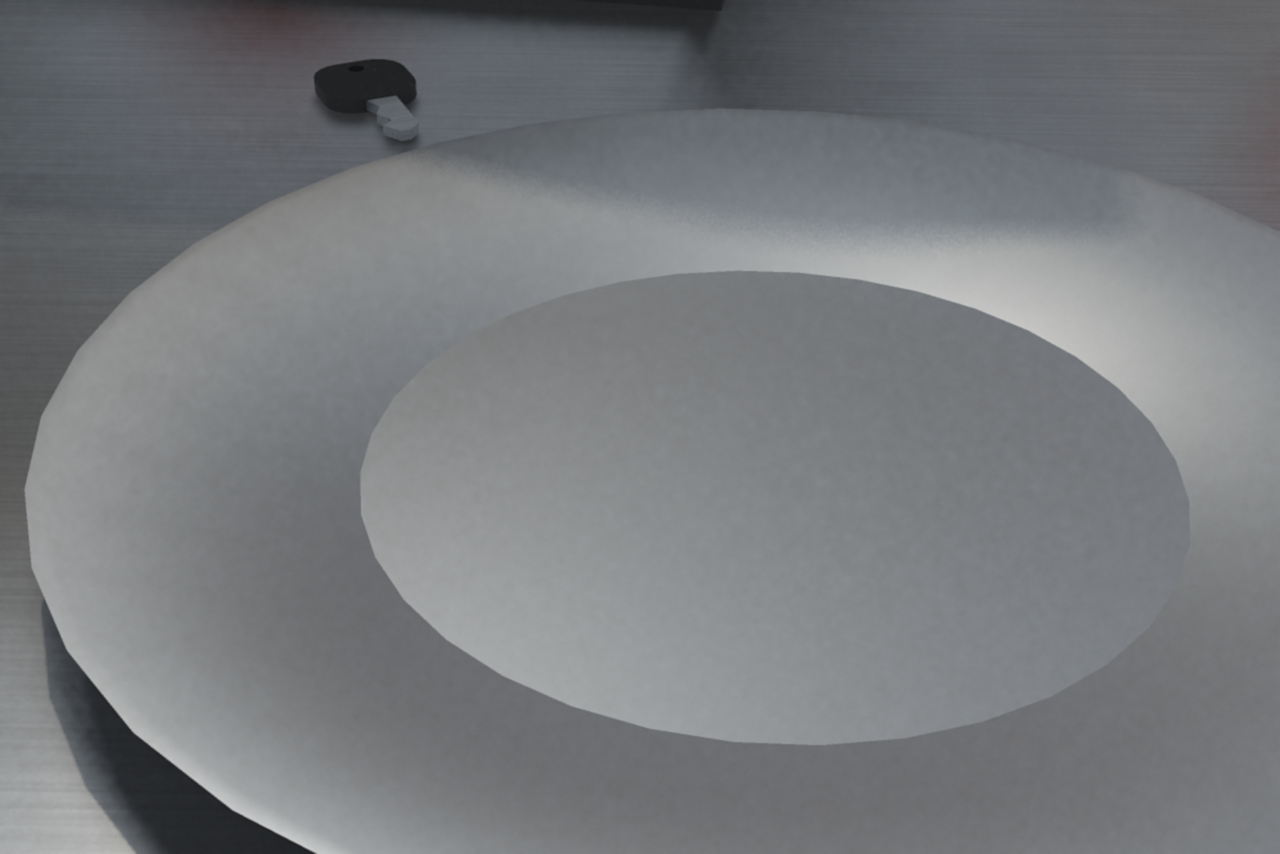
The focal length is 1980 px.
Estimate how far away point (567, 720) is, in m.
0.28
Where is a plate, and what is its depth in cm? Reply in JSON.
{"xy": [694, 499], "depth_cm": 33.3}
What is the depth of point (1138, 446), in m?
0.35
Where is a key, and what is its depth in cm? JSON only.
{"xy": [371, 93], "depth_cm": 47.5}
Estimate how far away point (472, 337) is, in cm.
37.7
